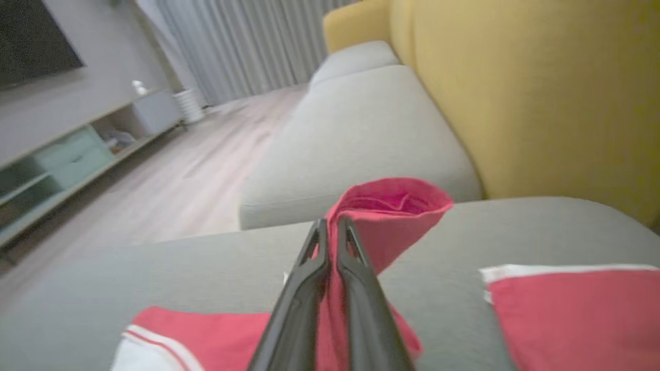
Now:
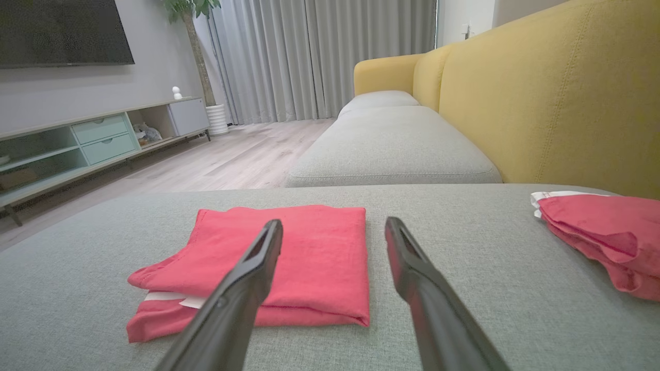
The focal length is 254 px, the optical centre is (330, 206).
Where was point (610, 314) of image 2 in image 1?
out of view
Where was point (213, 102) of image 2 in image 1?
[181, 87]
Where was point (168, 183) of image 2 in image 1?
[148, 193]
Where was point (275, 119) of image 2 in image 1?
[251, 93]
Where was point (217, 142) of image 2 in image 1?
[194, 132]
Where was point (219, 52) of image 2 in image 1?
[175, 29]
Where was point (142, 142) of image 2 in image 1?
[116, 150]
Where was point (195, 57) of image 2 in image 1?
[149, 41]
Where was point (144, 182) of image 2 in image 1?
[126, 194]
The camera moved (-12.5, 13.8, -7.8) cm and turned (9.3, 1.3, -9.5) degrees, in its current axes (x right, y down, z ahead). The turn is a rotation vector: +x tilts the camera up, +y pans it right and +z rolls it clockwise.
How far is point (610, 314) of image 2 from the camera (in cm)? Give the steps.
Match in image 1: out of view, so can't triangulate
Depth by eye ≈ 18.6 cm
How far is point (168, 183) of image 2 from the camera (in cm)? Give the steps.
Match in image 1: (148, 193)
Lens distortion: small
With the camera's turn undone = (148, 193) rotated by (-9.3, -1.3, 9.5) degrees = (141, 203)
Disparity in x = 141 - 168 = -27 px
Pixels from centre = 141 - 330 = -189 px
Depth = (focal length · move right - pixels from centre · move ahead) / disparity = (254 · (-12.5) - (-189) · (-7.8)) / (-27) = (-3175 - 1474.2) / (-27) = -4649.2 / (-27) = 172.2 cm
